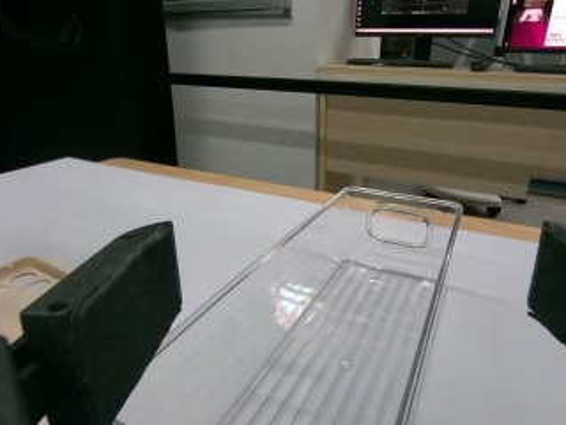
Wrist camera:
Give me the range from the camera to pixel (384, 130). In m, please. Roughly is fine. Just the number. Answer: 1.45
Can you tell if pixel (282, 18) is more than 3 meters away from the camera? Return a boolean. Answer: False
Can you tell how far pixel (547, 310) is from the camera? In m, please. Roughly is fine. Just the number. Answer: 0.08
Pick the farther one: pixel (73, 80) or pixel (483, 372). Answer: pixel (73, 80)
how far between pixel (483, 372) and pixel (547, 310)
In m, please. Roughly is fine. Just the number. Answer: 0.17
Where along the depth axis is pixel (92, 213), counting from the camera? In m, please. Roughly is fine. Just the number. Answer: 0.48
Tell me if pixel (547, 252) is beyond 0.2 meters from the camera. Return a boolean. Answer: False
